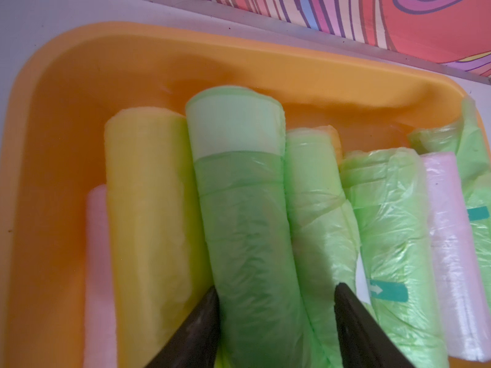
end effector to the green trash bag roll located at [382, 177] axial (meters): 0.05
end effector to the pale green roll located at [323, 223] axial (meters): 0.02
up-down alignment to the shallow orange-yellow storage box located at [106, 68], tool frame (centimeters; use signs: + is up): +9
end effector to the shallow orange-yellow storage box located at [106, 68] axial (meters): 0.07
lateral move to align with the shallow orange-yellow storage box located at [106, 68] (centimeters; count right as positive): -10
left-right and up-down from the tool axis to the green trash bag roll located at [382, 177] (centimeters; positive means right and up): +7, +3
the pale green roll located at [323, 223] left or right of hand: right
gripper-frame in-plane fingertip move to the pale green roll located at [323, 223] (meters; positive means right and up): +0.02, +0.02
